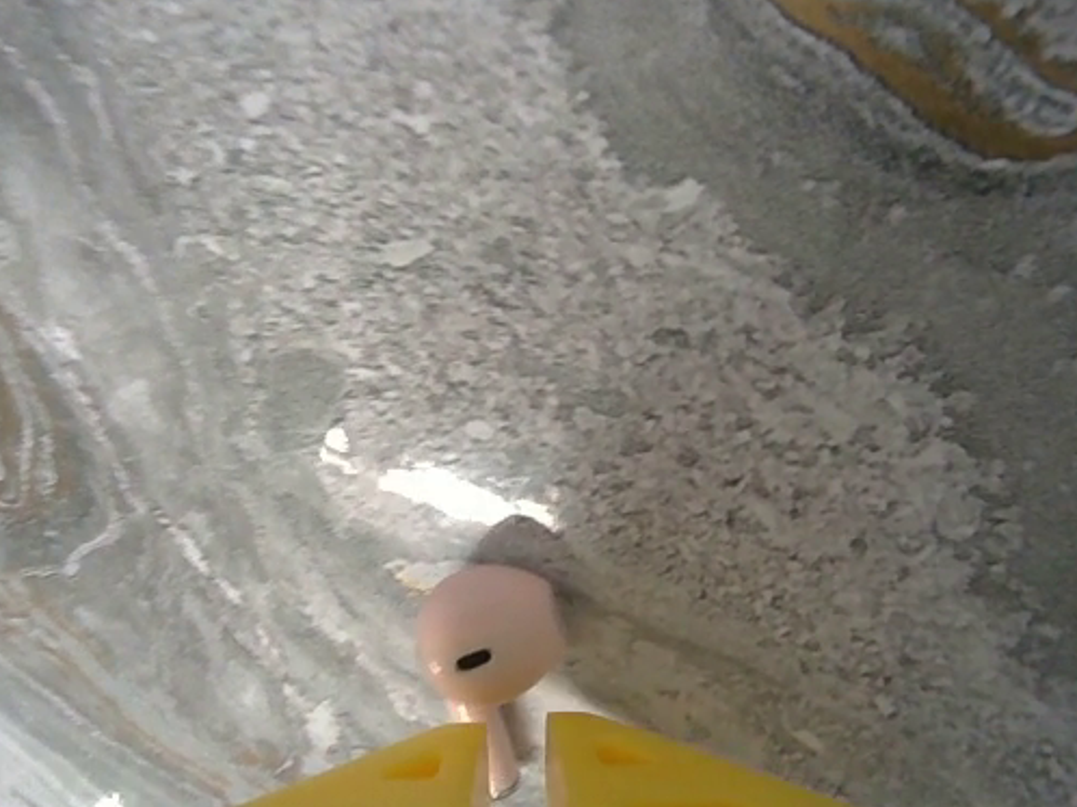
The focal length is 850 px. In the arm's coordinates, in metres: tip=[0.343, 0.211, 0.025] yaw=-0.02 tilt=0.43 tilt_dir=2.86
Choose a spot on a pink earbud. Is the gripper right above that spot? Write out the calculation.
Pink earbud: at (489, 658)
Going straight down, the gripper lands at: (550, 701)
Offset right in the image: about -0.003 m
Offset up in the image: about 0.012 m
Image right, in the arm's axes = (cos(yaw), sin(yaw)) = (cos(-0.02), sin(-0.02)) = (1.000, -0.020)
Image up, in the arm's axes = (-sin(yaw), cos(yaw)) = (0.020, 1.000)
Move = offset right * image right + offset up * image up = -0.003 * (1.000, -0.020) + 0.012 * (0.020, 1.000) = (-0.003, 0.012) m
Target = tip + move = (0.343, 0.211) + (-0.003, 0.012) = (0.340, 0.223) m
Distance to move = sqrt((-0.003)^2 + 0.012^2) = 0.012 m
Lined up (within 0.02 m)? 0.012 < 0.02, so yes
